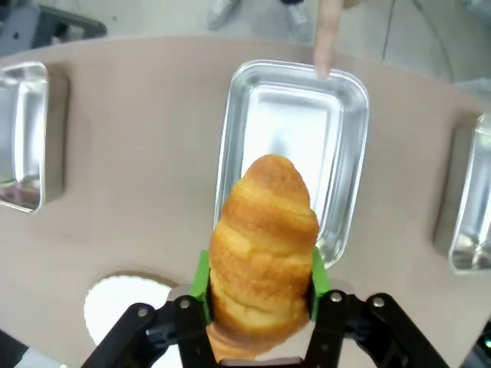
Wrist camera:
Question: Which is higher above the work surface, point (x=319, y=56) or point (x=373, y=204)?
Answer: It's point (x=319, y=56).

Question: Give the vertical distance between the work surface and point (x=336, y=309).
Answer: Its height is 20.4 cm.

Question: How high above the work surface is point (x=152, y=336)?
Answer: Its height is 21.7 cm.

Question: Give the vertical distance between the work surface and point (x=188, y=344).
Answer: It's 22.6 cm up.

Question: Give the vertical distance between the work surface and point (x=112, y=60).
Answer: Its height is 0.0 cm.

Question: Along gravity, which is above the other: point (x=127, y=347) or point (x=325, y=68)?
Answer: It's point (x=127, y=347).

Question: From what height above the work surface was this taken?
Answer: It's 29.8 cm up.

